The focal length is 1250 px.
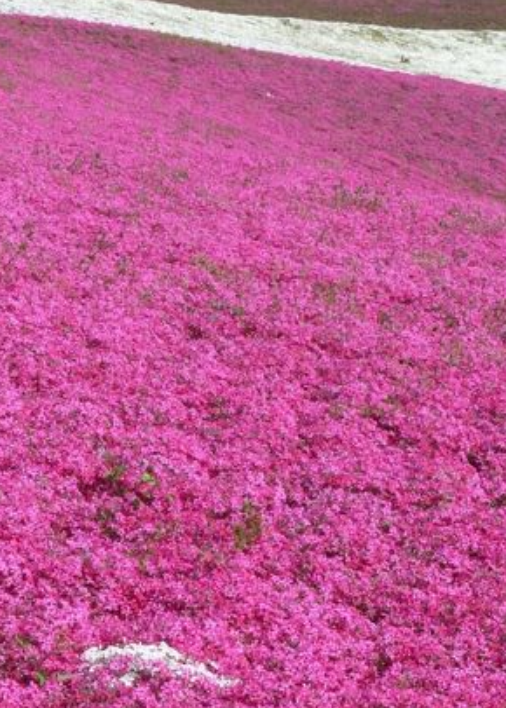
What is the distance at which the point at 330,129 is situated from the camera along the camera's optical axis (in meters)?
27.8

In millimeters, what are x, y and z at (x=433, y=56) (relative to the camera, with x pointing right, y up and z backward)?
(5900, 9762, -43370)

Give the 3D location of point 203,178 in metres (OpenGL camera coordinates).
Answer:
(-0.78, 2.68, -19.63)

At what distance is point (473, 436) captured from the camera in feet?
41.1

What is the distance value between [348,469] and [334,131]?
17.3 metres

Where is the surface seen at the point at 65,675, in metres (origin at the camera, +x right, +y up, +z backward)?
(-1.17, -2.01, -7.64)

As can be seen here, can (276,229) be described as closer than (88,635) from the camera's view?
No

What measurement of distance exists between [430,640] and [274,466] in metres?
2.62

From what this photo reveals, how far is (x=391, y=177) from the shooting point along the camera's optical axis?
2402 cm

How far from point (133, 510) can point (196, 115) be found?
16774 millimetres

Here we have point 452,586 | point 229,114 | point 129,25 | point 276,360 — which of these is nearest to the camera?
point 452,586

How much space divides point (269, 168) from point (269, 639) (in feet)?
46.3

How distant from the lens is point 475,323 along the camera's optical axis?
15317 millimetres

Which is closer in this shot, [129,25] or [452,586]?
[452,586]

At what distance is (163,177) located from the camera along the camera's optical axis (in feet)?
62.3

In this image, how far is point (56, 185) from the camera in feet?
56.4

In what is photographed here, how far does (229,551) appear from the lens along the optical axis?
9660mm

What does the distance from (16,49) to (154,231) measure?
44.3ft

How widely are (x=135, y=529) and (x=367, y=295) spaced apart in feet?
21.5

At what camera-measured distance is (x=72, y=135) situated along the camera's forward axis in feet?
67.9

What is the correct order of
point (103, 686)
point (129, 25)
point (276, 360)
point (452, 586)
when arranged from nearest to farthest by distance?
point (103, 686), point (452, 586), point (276, 360), point (129, 25)

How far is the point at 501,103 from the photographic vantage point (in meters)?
34.2

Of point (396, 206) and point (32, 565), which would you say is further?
point (396, 206)
